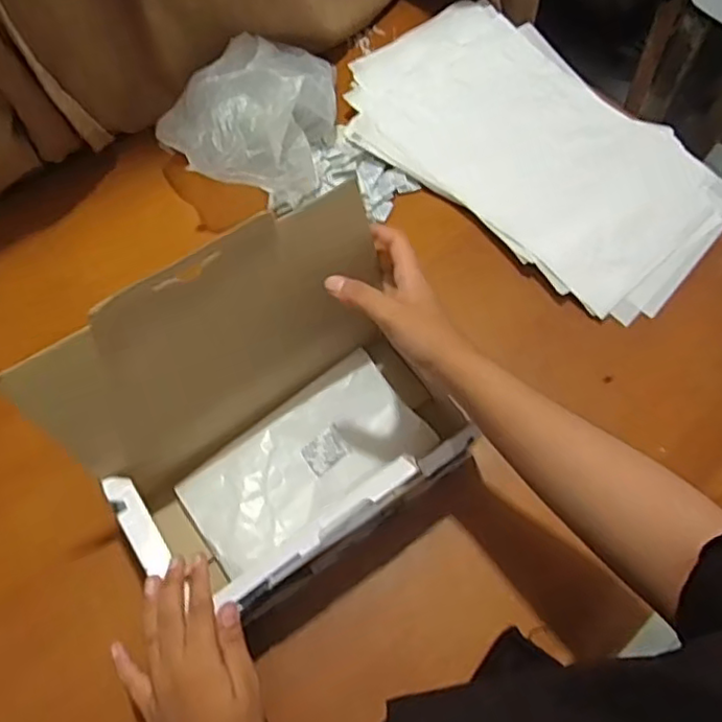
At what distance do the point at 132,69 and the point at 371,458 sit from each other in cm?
51.5

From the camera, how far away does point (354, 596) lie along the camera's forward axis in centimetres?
59.4

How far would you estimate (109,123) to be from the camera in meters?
0.77

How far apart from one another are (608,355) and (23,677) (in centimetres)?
60.6

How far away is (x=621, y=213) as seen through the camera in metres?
0.72

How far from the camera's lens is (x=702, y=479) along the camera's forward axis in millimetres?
642

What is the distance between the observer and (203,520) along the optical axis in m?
0.59

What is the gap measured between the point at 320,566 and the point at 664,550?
0.27 m

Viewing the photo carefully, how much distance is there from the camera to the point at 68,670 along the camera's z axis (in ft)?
1.89

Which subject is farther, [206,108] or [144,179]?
[144,179]

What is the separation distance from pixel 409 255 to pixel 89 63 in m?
0.45

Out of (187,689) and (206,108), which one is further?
(206,108)

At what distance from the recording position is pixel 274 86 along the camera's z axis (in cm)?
65.1

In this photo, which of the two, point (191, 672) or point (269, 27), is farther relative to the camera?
point (269, 27)

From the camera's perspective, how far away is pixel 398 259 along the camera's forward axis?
49.4 centimetres

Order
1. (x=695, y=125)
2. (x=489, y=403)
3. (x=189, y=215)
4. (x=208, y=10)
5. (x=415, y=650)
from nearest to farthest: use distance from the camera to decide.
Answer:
(x=489, y=403) < (x=415, y=650) < (x=208, y=10) < (x=189, y=215) < (x=695, y=125)

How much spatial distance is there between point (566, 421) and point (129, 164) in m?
0.62

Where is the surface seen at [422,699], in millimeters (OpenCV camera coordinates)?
(35, 185, 390)

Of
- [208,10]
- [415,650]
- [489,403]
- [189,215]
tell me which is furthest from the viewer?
[189,215]

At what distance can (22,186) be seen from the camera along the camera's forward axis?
30.44 inches

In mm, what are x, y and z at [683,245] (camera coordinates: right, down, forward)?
(365, -133, 715)

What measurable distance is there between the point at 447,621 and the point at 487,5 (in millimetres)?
752

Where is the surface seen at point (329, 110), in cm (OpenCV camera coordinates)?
(-3.7, -29.7, 73.2)
